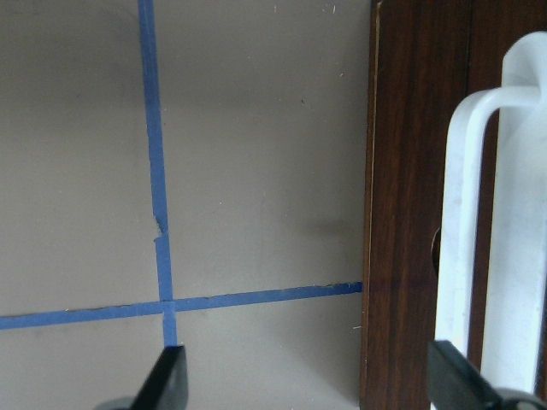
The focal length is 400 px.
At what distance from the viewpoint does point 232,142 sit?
0.964 ft

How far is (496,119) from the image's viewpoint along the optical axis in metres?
0.174

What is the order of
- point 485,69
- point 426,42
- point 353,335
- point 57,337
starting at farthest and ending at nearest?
1. point 353,335
2. point 57,337
3. point 426,42
4. point 485,69

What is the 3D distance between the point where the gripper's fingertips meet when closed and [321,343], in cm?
19.1

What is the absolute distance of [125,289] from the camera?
29.5cm

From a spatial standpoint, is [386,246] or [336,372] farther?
[336,372]

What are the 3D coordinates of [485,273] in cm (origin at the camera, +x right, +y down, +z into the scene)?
(9.8, 3.4, 18.6)

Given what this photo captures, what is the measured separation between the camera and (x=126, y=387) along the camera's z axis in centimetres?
30.7

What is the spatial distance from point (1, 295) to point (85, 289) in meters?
0.056

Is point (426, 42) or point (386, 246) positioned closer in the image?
point (426, 42)

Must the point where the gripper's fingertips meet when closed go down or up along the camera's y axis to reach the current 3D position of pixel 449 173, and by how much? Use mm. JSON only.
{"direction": "up", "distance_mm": 72}

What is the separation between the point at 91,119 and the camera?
0.271 meters

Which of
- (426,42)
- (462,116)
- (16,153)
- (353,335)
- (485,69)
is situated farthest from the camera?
(353,335)

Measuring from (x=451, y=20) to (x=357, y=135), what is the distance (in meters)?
0.118

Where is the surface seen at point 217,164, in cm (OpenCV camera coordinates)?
(-4.5, -2.8, 29.4)

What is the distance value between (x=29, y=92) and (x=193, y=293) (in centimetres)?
18.0

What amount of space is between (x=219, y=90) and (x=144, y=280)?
0.497 ft

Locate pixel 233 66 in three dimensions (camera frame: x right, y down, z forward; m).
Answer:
(-0.032, -0.098, 0.285)

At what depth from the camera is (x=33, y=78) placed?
0.850 feet

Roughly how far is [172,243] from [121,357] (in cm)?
9.7

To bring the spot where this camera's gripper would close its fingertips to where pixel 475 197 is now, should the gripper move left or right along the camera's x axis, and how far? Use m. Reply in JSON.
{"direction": "right", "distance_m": 0.066}

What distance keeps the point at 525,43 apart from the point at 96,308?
305mm

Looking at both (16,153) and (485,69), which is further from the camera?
(16,153)

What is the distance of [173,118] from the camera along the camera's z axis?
28.2 cm

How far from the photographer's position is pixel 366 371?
0.334 meters

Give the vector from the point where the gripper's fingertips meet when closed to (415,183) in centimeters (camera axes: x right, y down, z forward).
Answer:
(7.5, -7.2, 8.7)

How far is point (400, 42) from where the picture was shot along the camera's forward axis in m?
0.259
